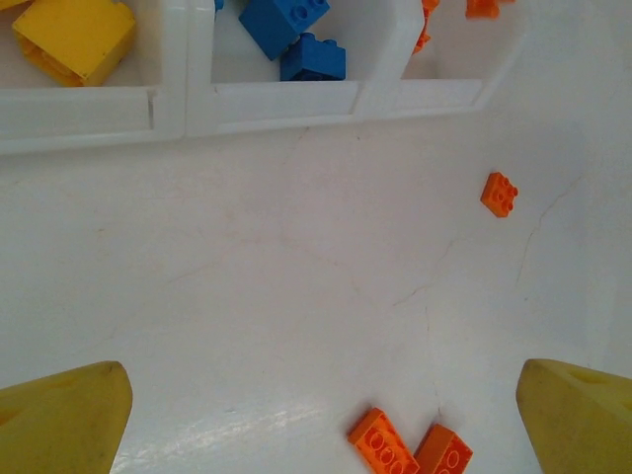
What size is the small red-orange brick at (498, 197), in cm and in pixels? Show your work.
Real span ≈ 3.6 cm
Edge pixels: (492, 213), (506, 177)
Apparent span = √((506 - 492)² + (213 - 177)²) = 39 px
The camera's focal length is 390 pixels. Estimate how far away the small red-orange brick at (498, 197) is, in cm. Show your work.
Distance from the camera = focal length × real span / apparent span = 390 × 3.6 / 39 = 36.0 cm
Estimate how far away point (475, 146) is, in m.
0.36
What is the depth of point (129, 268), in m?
0.21
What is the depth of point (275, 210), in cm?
25.5
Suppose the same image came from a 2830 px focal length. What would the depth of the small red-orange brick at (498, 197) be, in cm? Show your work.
Distance from the camera = focal length × real span / apparent span = 2830 × 3.6 / 39 = 261.2 cm
